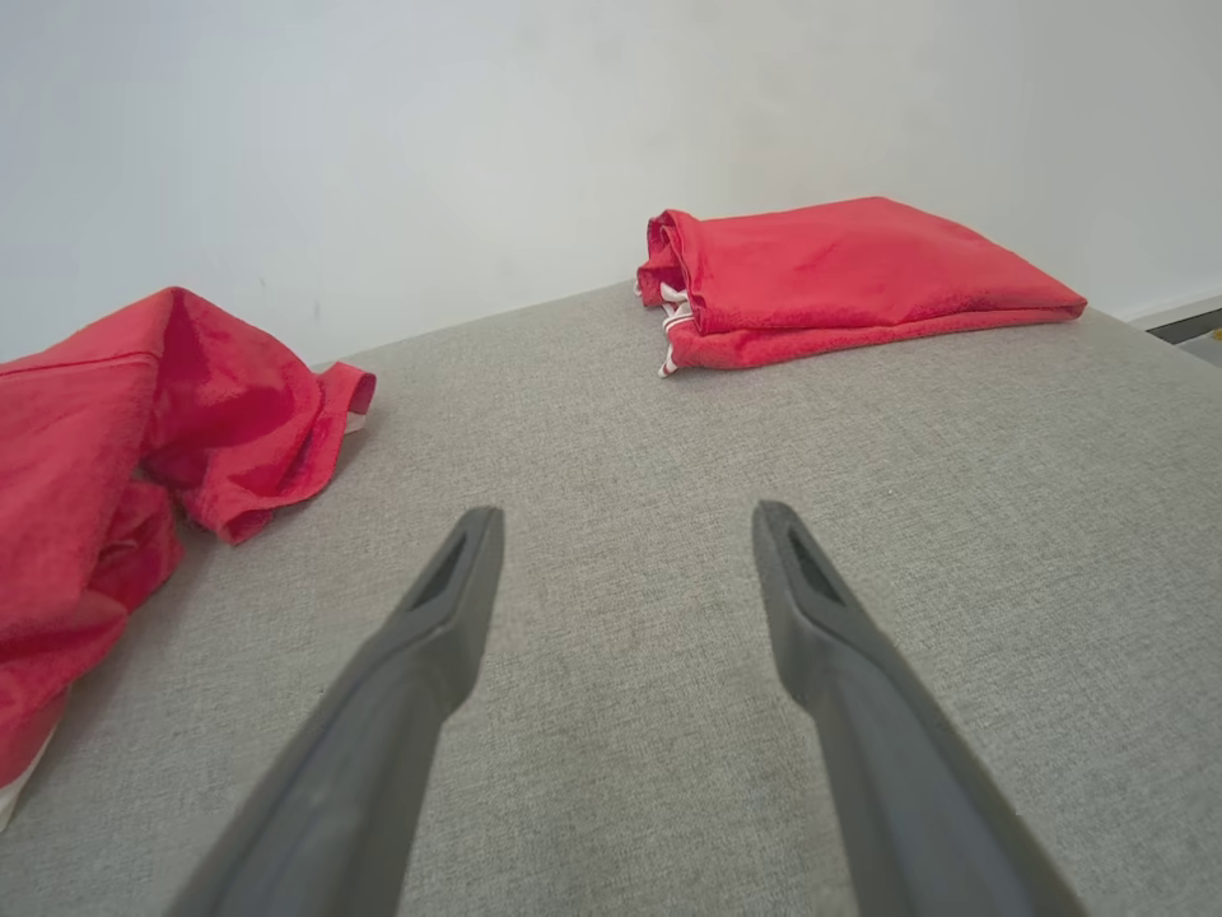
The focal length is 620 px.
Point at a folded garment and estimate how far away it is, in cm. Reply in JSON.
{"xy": [840, 274], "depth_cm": 33.3}
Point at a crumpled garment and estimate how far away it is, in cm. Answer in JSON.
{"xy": [27, 508], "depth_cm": 19.0}
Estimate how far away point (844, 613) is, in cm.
8.8
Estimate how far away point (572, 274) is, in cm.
61.3
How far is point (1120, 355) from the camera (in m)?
0.285
